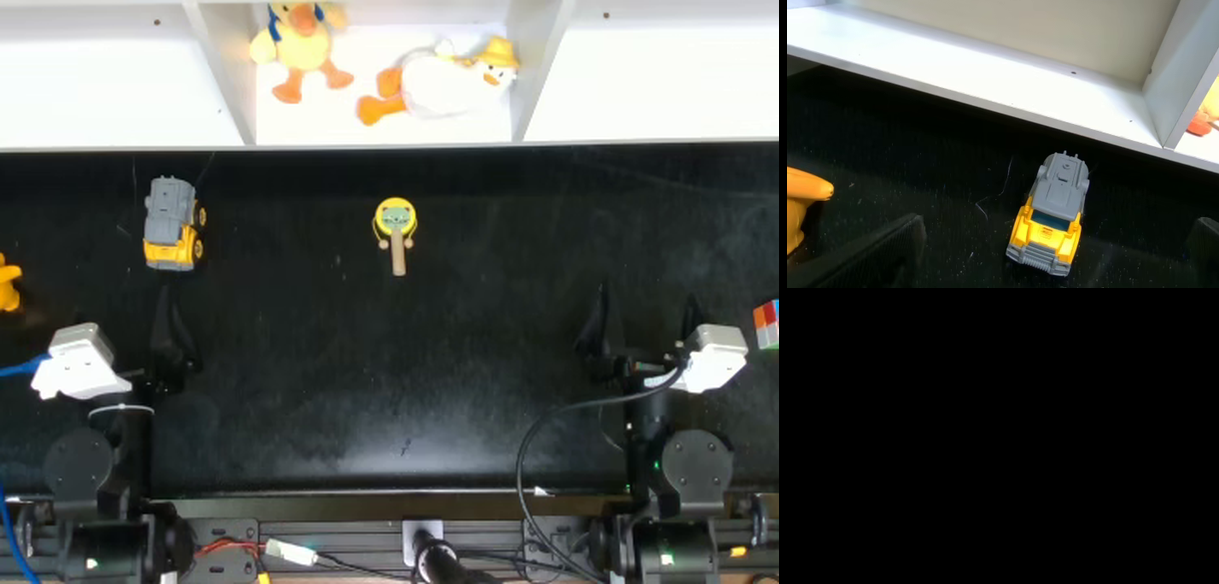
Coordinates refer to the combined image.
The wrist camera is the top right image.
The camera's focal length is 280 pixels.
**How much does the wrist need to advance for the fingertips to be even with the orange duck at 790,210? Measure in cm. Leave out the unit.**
7.9

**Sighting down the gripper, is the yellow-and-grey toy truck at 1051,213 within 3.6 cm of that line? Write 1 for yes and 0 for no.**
0

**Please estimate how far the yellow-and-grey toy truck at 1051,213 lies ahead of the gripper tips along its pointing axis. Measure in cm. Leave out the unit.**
10.4

